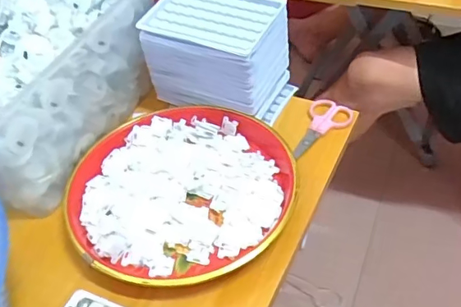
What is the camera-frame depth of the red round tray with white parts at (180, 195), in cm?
49.8
